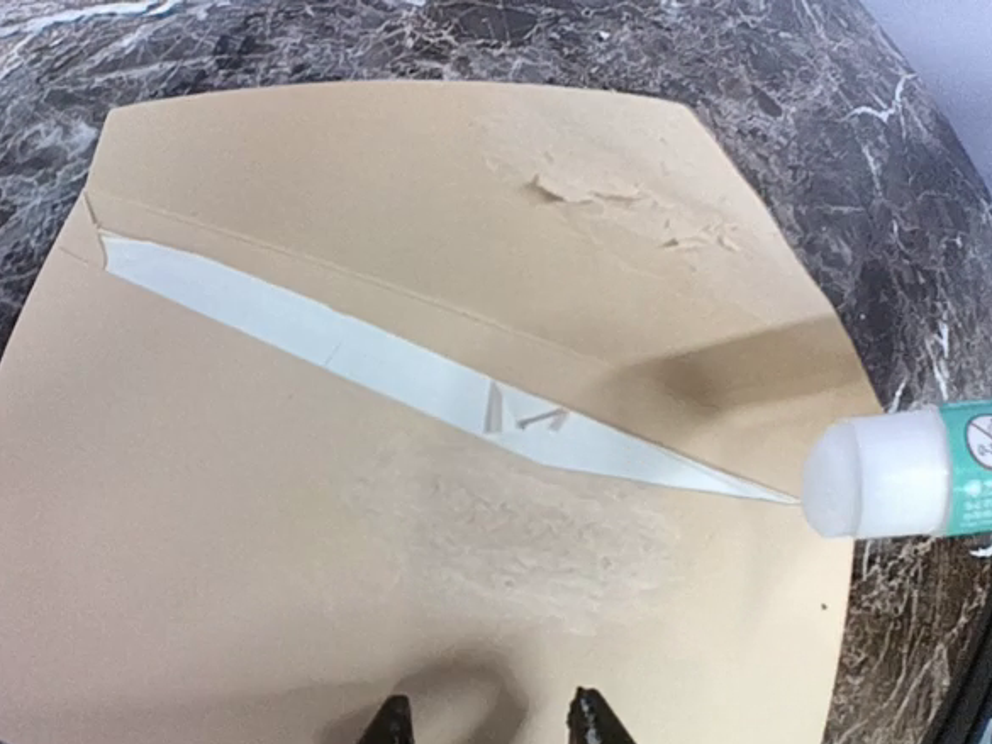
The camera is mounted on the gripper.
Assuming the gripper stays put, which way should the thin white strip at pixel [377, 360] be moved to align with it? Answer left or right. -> right
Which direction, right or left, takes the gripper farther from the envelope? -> right
